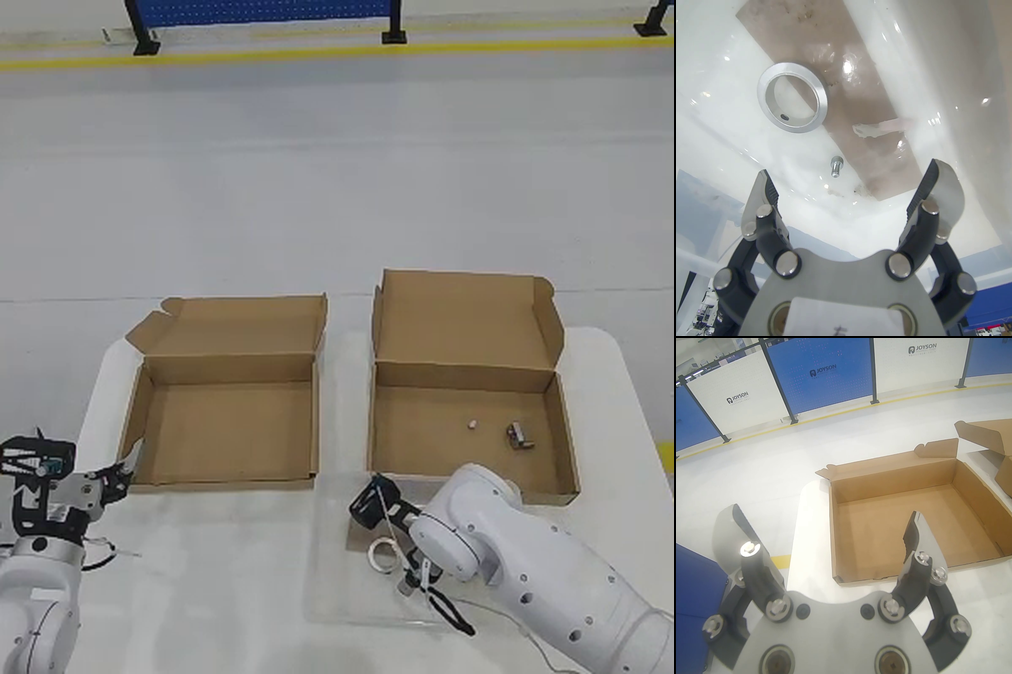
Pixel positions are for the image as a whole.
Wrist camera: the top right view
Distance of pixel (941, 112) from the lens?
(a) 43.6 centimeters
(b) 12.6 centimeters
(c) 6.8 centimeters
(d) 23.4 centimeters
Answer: (b) 12.6 centimeters
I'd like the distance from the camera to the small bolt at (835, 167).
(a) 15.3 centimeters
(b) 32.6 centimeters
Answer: (a) 15.3 centimeters
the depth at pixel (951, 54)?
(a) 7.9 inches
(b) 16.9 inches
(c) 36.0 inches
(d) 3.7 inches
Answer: (d) 3.7 inches
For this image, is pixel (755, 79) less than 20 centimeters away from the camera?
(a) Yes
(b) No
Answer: (a) Yes
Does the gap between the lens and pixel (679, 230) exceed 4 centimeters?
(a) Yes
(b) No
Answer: (a) Yes
